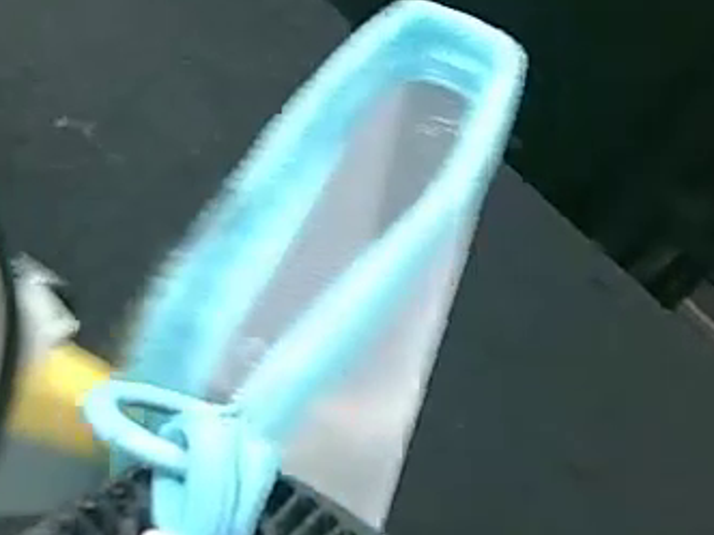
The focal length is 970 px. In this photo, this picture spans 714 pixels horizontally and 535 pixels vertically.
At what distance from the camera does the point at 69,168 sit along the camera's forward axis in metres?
0.421

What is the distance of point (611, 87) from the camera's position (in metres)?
0.689

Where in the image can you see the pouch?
(336, 213)

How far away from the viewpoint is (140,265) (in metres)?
0.401

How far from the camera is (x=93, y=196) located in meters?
0.415

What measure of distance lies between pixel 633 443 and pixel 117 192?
9.78 inches

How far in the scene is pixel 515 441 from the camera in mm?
400

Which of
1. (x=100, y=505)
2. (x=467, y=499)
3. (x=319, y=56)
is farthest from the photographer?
(x=319, y=56)

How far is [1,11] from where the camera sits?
46.7cm

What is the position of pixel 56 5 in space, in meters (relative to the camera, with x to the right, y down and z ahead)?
(-0.149, -0.131, 0.484)

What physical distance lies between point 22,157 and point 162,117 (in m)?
0.073

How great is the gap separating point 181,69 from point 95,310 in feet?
0.518

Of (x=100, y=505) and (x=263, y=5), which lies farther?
(x=263, y=5)

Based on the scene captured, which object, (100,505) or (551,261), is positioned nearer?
(100,505)

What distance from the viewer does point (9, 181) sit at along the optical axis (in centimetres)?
40.4

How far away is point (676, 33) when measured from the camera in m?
0.637

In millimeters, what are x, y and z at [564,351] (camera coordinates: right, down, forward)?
(93, 38, 442)

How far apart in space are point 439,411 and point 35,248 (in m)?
0.178
